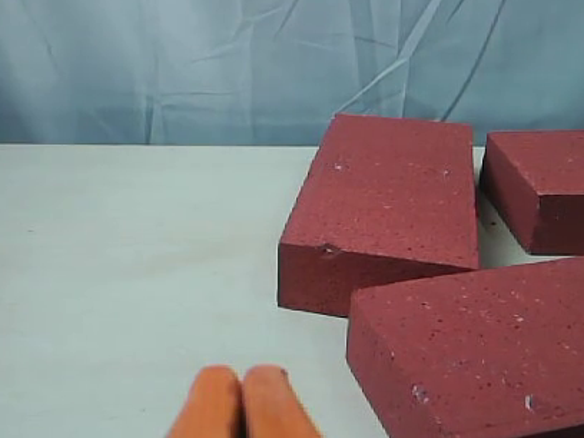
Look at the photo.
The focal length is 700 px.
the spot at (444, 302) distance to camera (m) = 0.386
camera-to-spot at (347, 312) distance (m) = 0.452
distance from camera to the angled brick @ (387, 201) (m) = 0.493
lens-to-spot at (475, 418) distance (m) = 0.311
